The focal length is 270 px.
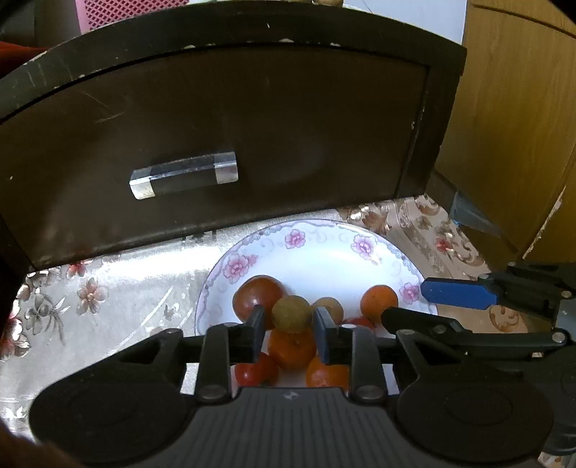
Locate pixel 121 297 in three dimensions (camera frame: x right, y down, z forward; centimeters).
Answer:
(-15.8, 4.4, 21.2)

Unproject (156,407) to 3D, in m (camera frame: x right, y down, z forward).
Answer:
(-0.032, 0.037, 0.050)

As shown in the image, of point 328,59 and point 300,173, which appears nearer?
point 328,59

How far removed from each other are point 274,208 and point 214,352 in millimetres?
195

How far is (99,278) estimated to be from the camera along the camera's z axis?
21.9 centimetres

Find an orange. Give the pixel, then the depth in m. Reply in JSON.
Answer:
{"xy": [291, 347], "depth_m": 0.164}

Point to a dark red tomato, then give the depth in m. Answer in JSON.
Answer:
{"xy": [257, 295], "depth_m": 0.177}

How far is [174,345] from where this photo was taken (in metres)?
0.081

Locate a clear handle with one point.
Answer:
(183, 175)

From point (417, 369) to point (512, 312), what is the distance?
0.802 ft

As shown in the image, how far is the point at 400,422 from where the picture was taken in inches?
1.84

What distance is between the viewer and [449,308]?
215mm

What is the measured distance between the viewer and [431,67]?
181 mm

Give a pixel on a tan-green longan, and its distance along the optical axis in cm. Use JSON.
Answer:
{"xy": [291, 313], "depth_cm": 14.2}

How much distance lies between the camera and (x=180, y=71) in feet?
0.479

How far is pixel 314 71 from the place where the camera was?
0.172 m

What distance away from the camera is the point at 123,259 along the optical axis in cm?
23.2

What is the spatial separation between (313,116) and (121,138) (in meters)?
0.156

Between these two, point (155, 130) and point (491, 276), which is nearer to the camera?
point (491, 276)

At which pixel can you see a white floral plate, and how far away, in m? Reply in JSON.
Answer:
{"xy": [324, 252], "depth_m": 0.240}

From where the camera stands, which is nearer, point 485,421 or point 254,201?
point 485,421

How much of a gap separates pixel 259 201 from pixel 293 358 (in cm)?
14.9

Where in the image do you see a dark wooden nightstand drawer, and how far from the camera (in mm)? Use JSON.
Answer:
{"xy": [215, 143], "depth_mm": 197}
